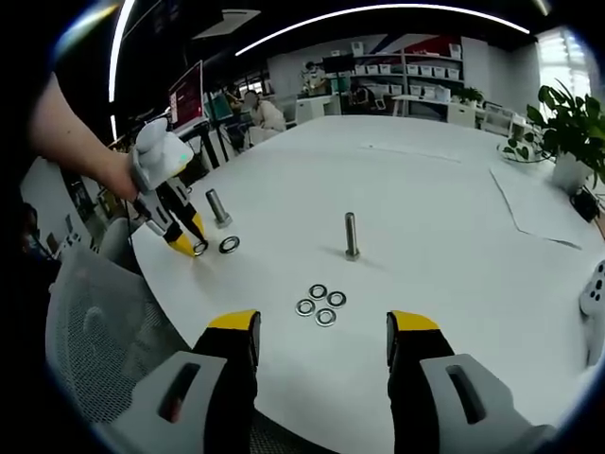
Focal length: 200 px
the camera and the spot at 218,108 less than 70 cm apart? Answer yes or no.
Answer:
No.
What's the length of the vector from the spot at 310,178 to the spot at 326,232?
Answer:
18.0 cm.
If I'm looking through this camera, how far away is the spot at 264,203?
Answer:
36.7 cm.
How far into the scene is the spot at 310,178, counting from the camera?
Answer:
41.6 cm.
Compute the depth of the spot at 326,232 in camera coordinates.
Answer:
27.6 cm.
How far do you reckon the spot at 250,135 is from the spot at 218,108?
Answer:
60.7 cm.
Would the spot at 427,105 be more than 200 cm from the camera in this shot? Answer yes or no.
Answer:
Yes.
